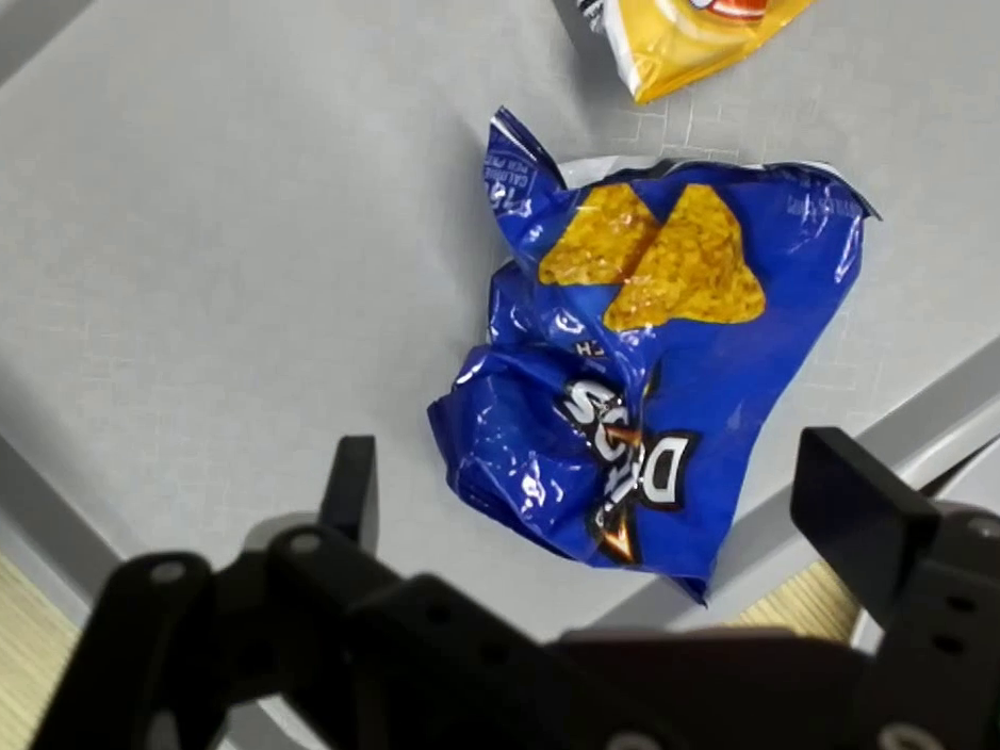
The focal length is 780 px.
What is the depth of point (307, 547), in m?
0.111
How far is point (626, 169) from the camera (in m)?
0.234
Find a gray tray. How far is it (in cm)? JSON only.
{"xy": [142, 248], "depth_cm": 25.5}
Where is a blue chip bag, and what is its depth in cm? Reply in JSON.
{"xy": [676, 278], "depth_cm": 19.6}
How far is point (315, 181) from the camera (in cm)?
25.1
